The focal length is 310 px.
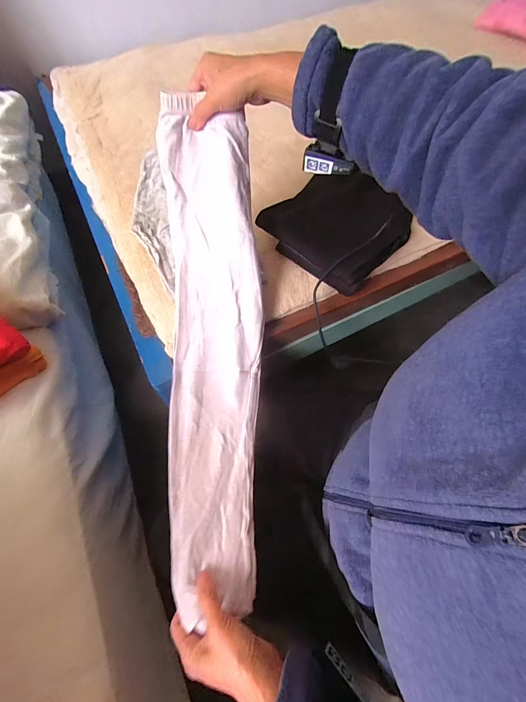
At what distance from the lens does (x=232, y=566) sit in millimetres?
368

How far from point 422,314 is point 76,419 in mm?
1093

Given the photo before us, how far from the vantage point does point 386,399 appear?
0.868 feet

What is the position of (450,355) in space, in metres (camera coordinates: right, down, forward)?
(0.125, 0.003, 0.206)

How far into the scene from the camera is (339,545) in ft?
1.008

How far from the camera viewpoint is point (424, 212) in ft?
1.128

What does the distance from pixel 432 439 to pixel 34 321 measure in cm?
69.2

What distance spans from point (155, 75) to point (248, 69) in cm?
90.9

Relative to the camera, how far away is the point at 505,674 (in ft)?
0.483

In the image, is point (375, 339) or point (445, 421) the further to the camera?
point (375, 339)

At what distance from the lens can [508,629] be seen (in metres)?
0.148

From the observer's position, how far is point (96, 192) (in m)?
0.683

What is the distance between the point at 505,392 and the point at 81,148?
3.368 feet

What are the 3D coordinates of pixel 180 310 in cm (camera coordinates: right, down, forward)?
(-12.8, -6.3, 48.3)

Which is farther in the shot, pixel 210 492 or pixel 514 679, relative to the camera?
pixel 210 492

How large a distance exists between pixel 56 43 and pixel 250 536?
1.855 meters

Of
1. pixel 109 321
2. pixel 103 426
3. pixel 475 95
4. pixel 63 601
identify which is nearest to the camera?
pixel 475 95

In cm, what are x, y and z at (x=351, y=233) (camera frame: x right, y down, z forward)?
(15.1, -20.0, 52.4)

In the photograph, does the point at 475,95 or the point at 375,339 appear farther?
the point at 375,339

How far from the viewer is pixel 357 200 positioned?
52.5cm

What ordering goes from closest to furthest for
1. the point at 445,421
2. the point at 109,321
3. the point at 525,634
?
the point at 525,634 → the point at 445,421 → the point at 109,321

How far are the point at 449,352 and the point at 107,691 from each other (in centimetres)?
49.3

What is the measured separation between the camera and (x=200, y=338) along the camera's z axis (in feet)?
1.618
